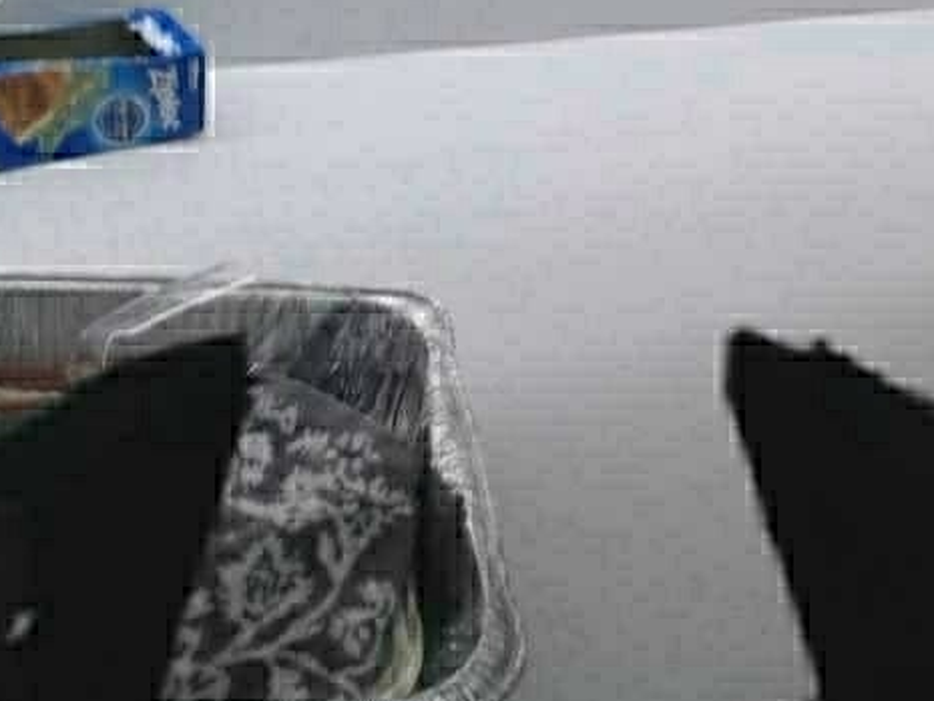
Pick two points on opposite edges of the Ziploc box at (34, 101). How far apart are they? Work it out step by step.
Real size ≈ 6.8 cm
Opposite edges: (26, 34), (43, 162)
Size in pixels = √((43 − 26)² + (162 − 34)²) = 129 px
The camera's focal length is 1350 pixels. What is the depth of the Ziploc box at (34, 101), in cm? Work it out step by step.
Depth = focal length × real size / size in pixels = 1350 × 6.8 / 129 = 71.2 cm
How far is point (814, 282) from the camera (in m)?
0.782
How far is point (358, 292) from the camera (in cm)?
62.2
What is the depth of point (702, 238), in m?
0.795
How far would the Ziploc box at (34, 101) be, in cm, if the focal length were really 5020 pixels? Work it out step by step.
Depth = focal length × real size / size in pixels = 5020 × 6.8 / 129 = 264.6 cm
